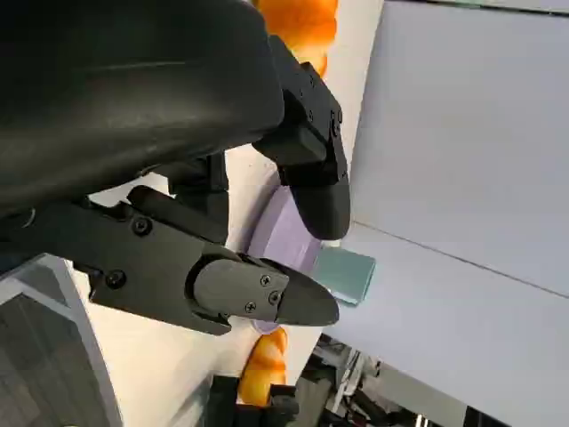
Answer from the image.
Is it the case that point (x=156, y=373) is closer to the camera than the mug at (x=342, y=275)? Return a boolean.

True

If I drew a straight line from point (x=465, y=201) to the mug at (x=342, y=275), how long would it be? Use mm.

232 millimeters

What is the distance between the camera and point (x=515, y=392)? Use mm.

703 millimeters

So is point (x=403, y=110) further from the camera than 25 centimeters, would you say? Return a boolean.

True

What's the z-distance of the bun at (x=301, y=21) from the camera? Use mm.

217 millimeters

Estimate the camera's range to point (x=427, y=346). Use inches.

30.2 inches

